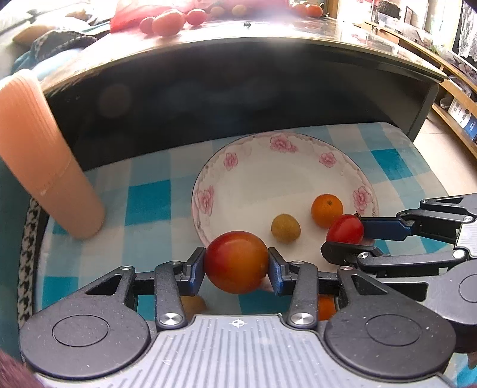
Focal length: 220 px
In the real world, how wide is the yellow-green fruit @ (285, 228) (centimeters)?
approximately 2.7 cm
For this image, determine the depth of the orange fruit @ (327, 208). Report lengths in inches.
approximately 7.9 in
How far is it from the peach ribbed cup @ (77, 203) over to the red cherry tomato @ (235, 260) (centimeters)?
approximately 17.1 cm
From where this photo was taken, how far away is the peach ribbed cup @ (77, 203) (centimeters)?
approximately 17.9 cm
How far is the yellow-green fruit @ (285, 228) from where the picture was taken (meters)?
approximately 0.192 m
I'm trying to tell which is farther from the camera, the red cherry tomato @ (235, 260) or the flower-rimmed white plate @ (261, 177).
the flower-rimmed white plate
